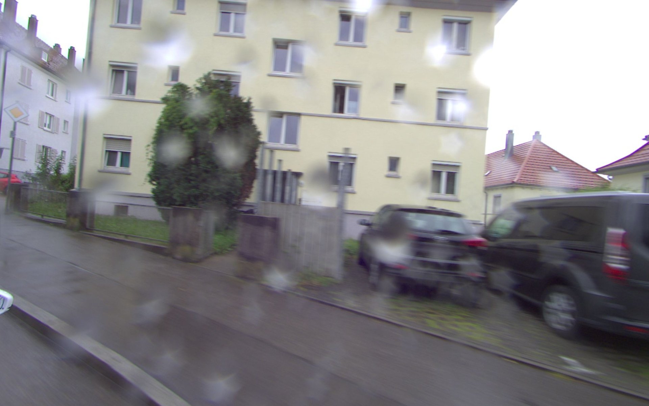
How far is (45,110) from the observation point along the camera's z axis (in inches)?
1121

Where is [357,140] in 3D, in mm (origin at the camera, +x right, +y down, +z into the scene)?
(1253, -2706, 13113)

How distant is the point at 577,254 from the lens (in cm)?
404

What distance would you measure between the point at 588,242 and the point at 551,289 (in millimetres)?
862

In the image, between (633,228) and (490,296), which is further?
(490,296)

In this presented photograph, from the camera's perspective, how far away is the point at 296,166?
43.0ft

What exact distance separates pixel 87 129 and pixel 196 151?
7.13 meters

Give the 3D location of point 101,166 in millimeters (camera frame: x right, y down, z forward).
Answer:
(-8902, -1731, 13252)

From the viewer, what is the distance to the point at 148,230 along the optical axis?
26.8ft

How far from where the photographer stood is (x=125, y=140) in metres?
13.3

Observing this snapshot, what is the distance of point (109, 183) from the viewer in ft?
43.3

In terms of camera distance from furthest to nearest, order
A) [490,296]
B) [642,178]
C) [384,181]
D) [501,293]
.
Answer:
1. [642,178]
2. [384,181]
3. [501,293]
4. [490,296]

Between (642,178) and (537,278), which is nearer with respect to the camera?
(537,278)

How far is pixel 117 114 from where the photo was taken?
43.2ft

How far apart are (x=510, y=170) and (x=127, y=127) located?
2862 cm

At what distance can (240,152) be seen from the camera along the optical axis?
30.4 ft

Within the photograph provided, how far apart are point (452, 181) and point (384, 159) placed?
2.97m

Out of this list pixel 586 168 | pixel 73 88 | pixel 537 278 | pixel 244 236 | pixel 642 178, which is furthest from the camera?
pixel 73 88

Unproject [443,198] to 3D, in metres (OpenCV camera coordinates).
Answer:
(4.59, -0.51, 13.05)

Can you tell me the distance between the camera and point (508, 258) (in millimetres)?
5548

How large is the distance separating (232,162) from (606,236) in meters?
8.12

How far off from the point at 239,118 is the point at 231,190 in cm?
210

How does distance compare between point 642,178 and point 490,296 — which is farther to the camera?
point 642,178
